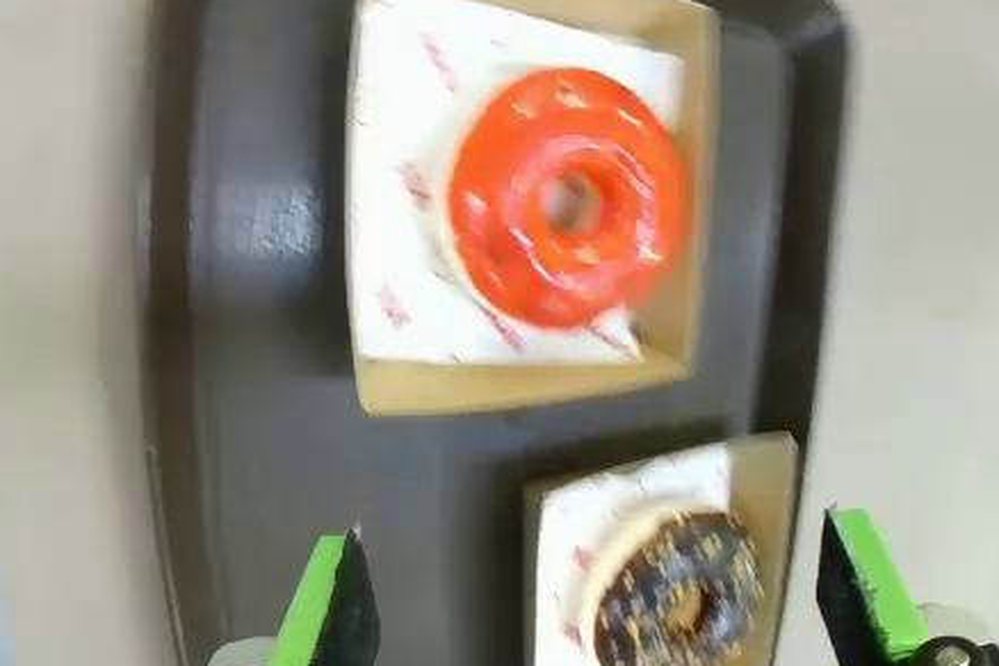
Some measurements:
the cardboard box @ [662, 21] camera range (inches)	12
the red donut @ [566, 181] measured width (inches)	3
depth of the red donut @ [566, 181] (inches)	11
